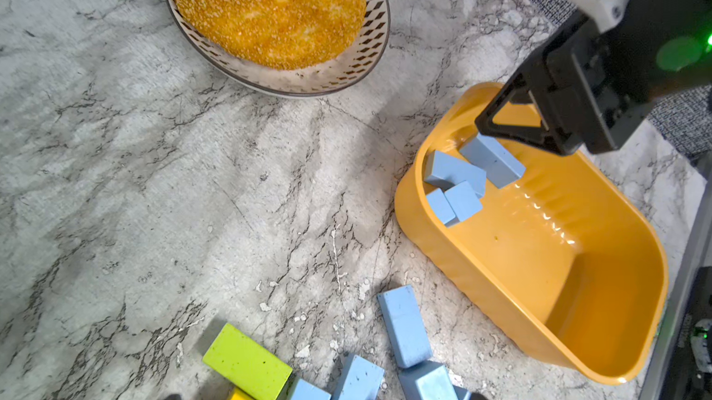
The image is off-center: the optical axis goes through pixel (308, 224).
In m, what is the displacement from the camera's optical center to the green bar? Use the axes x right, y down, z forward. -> (-0.059, 0.082, 0.218)
